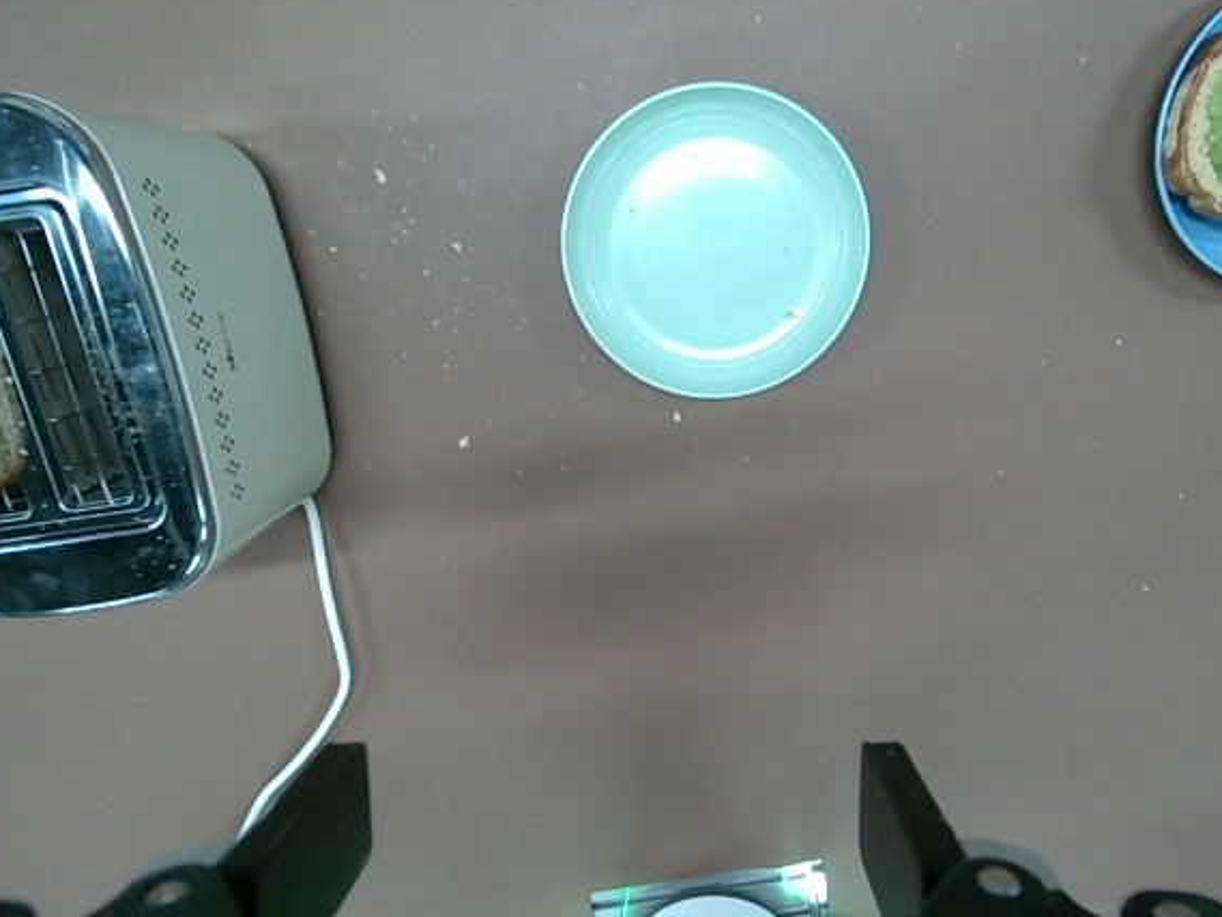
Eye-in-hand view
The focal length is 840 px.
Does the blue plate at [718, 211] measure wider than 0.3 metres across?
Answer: No
